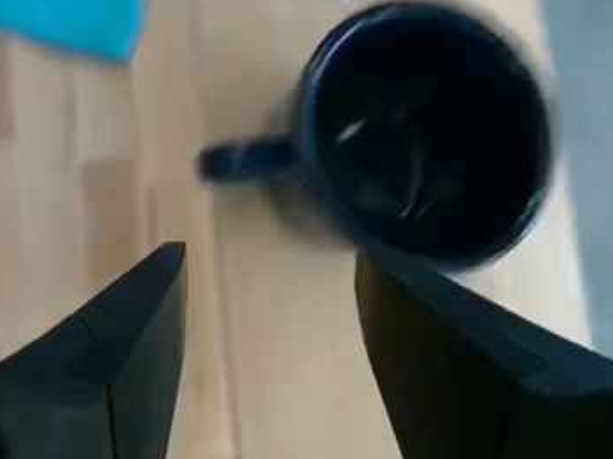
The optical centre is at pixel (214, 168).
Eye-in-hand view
pos of the black mug relative to cam, x right, y down, z forward, in cm [9.0, -0.8, 27.0]
What are the camera-frame x, y, z coordinates of the handle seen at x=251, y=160, in cm? The axes are x right, y down, z forward. [1.0, -0.3, 21.3]
